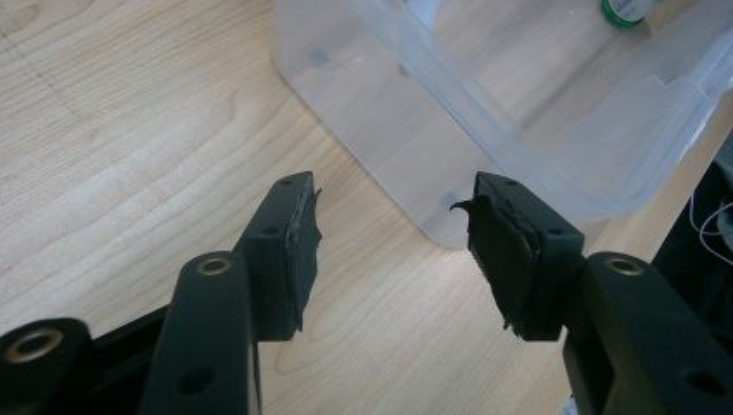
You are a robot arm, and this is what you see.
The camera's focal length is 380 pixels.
the surface at (123, 210) depth from viewpoint	17.9 centimeters
the surface at (75, 192) depth from viewpoint	17.5 centimeters
the surface at (102, 184) depth from viewpoint	17.9 centimeters
the surface at (165, 234) depth from viewpoint	18.1 centimeters
